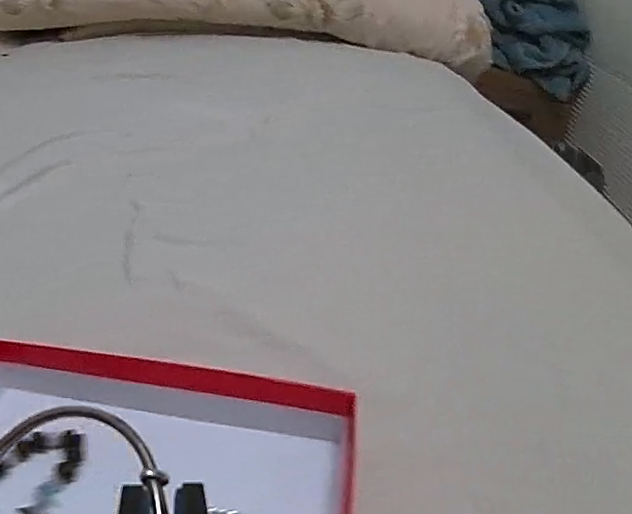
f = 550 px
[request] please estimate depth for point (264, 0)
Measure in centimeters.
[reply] approximately 101.3 centimeters
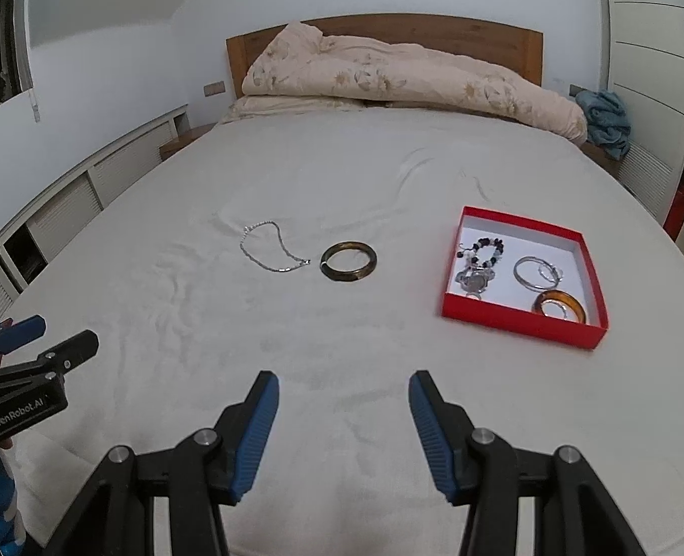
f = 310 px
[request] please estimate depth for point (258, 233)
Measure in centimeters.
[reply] approximately 49.4 centimeters
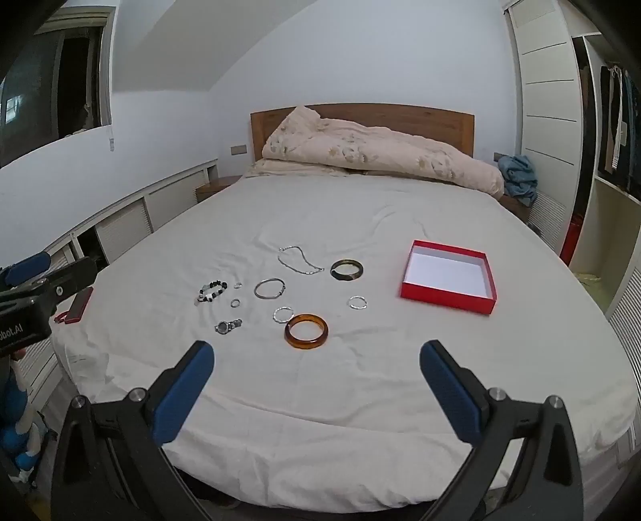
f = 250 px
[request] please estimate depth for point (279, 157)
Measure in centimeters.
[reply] approximately 153.4 centimeters
